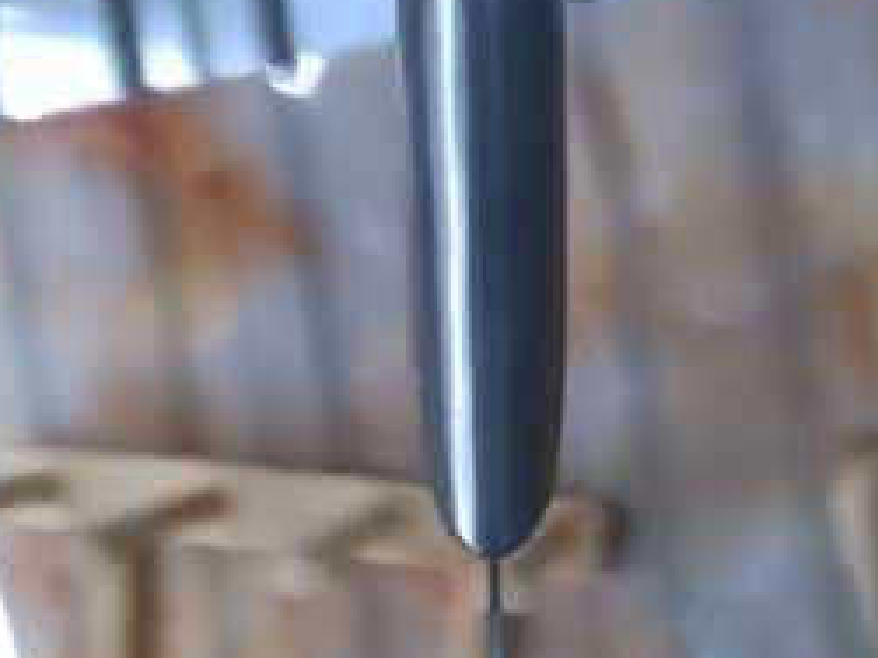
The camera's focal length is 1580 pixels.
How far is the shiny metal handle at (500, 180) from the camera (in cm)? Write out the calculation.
Real span: about 1.4 cm
Edge pixels: (417, 182), (564, 179)
Span in pixels = sqrt((564 - 417)^2 + (182 - 179)^2) = 147 px
Distance = focal length * real span / span in pixels = 1580 * 1.4 / 147 = 15.0 cm
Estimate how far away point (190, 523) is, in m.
0.418
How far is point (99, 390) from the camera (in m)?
0.420
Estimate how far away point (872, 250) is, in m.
0.395
